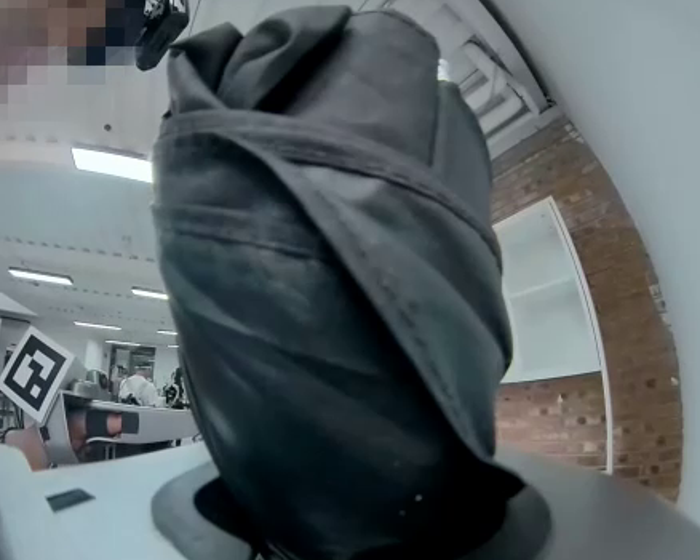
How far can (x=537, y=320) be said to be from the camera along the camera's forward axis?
89.5 cm

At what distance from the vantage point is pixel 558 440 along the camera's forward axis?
707 millimetres

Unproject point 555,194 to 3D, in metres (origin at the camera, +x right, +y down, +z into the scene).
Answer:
(1.015, -0.459, 0.970)

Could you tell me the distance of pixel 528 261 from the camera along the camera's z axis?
983 millimetres

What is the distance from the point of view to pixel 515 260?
40.86 inches

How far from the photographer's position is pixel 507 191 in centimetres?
120.6

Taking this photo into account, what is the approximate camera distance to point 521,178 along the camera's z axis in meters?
1.14

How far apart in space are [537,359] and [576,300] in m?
0.30

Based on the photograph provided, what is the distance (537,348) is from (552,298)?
22.6 cm

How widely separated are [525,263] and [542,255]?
9.1cm

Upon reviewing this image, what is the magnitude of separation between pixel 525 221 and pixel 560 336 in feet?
1.66

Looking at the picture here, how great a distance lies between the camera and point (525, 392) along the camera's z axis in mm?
910

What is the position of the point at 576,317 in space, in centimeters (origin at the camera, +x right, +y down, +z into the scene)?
(93.0, 12.6, 76.0)

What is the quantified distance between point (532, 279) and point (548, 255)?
0.431 ft

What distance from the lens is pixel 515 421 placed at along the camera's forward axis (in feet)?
2.95

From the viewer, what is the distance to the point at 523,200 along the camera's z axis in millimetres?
1116

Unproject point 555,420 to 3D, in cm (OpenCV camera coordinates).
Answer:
(91.5, 59.0, 75.3)
